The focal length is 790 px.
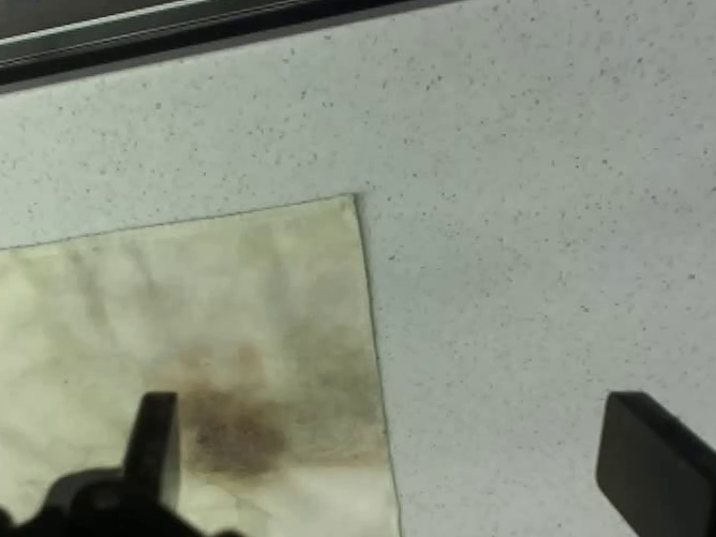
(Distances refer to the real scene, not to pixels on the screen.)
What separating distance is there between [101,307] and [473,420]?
0.211 metres

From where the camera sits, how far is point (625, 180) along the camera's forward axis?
38.7 centimetres

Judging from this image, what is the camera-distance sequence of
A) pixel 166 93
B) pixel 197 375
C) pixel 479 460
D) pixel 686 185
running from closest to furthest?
pixel 166 93
pixel 686 185
pixel 197 375
pixel 479 460

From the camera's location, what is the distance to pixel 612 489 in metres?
0.163

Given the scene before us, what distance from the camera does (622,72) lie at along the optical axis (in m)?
0.365

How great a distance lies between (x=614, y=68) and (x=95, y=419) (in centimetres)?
31.5

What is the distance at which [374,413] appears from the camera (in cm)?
43.4

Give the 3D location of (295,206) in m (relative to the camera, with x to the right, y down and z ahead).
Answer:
(-0.031, -0.030, 0.379)

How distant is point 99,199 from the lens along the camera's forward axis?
0.374m

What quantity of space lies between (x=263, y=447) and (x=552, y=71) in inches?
9.52

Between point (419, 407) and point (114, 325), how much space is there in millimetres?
172

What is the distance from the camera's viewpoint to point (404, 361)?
42.3cm

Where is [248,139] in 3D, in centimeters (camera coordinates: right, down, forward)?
(-5.2, -6.0, 36.6)

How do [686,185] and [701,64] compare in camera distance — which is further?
[686,185]

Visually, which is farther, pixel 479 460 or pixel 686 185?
pixel 479 460

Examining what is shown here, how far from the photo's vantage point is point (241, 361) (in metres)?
0.415

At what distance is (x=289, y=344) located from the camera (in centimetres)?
41.1

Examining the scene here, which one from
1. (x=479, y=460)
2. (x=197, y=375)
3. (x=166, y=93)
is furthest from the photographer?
(x=479, y=460)

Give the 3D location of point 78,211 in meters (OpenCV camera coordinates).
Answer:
(-0.138, -0.029, 0.376)

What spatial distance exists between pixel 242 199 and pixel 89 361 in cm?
12.7

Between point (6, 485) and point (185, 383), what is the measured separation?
141 millimetres

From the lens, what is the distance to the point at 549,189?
0.386 meters

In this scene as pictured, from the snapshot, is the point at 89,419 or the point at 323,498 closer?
the point at 89,419
